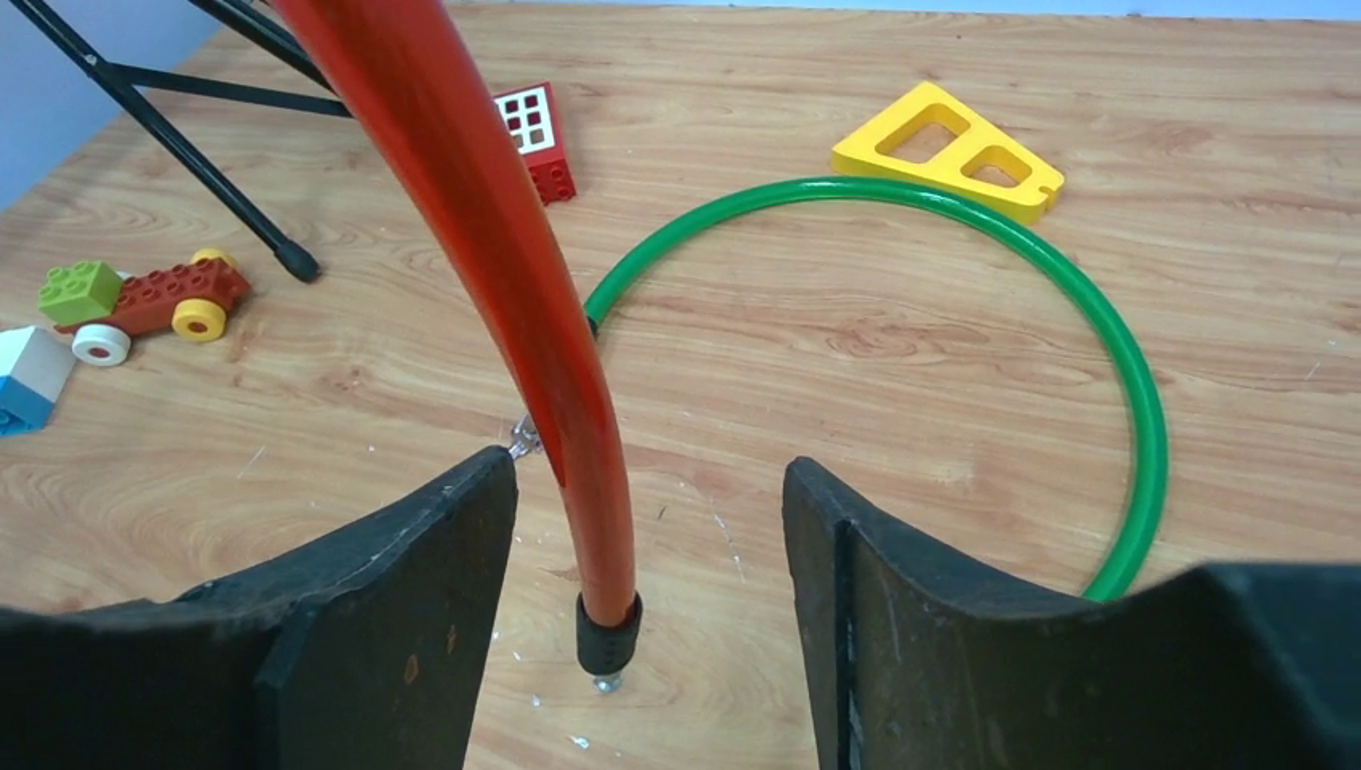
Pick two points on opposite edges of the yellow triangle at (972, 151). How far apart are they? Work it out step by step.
Physical size ≈ 12.2 cm
Edge pixels: (867, 122), (1063, 176)
Apparent size = sqrt((1063 - 867)^2 + (176 - 122)^2) = 203 px
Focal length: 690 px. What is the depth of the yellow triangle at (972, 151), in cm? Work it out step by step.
Depth = focal length * physical size / apparent size = 690 * 12.2 / 203 = 41.5 cm
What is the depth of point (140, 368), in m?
0.43
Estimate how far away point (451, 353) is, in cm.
40.4
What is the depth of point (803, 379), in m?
0.36
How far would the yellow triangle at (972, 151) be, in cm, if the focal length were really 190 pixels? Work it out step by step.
Depth = focal length * physical size / apparent size = 190 * 12.2 / 203 = 11.4 cm
